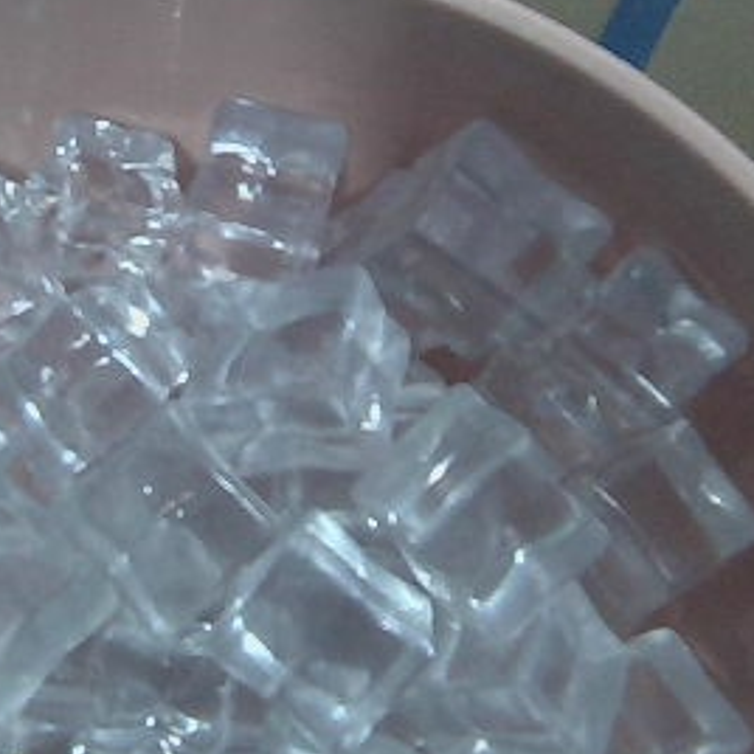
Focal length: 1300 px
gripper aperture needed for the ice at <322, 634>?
2.6 cm
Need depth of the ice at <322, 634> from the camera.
17.9 cm
